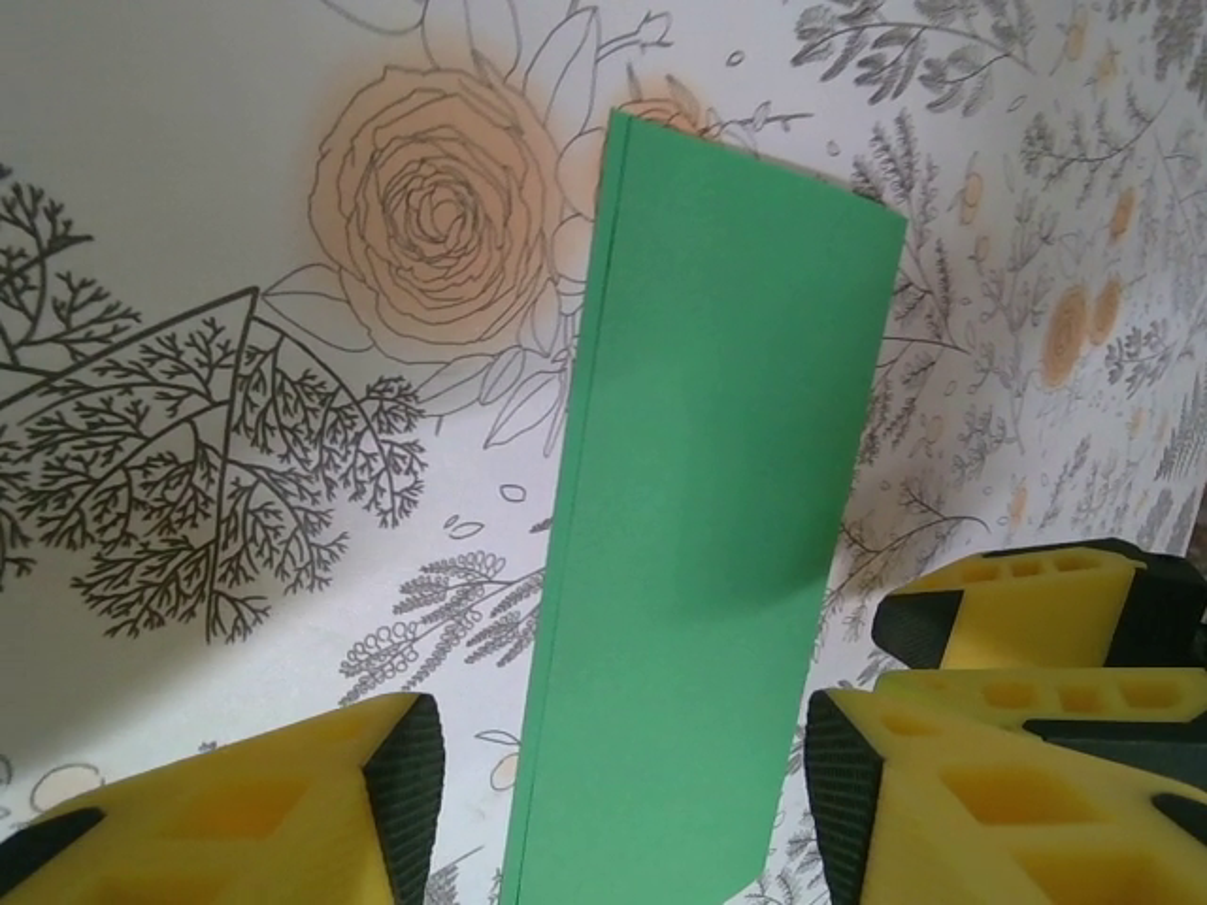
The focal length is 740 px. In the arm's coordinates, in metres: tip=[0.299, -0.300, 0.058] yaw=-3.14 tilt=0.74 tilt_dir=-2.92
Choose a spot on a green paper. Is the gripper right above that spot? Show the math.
Green paper: pixel (740, 283)
Where the gripper would land: (454, 601)
Error right in the picture ~ 0.069 m
Error up in the picture ~ 0.049 m
Picture right, in the arm's axes = (cos(yaw), sin(yaw)) = (cos(-3.14), sin(-3.14)) = (-1.000, -0.002)
Picture up, in the arm's axes = (-sin(yaw), cos(yaw)) = (0.002, -1.000)
Move = error right * picture right + error up * picture up = 0.069 * (-1.000, -0.002) + 0.049 * (0.002, -1.000) = (-0.069, -0.049) m
Goal = tip + move = (0.299, -0.300) + (-0.069, -0.049) = (0.230, -0.349) m
Distance to move = sqrt((-0.069)**2 + (-0.049)**2) = 0.085 m
Lined up (within 0.02 m)? 0.085 >= 0.02, so no
